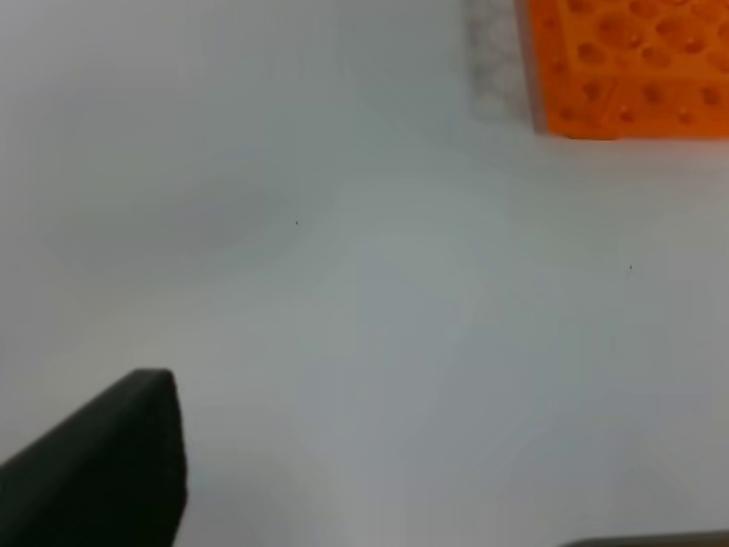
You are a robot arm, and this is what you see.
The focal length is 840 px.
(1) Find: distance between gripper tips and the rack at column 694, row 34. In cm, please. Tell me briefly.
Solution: 40.3 cm in a straight line.
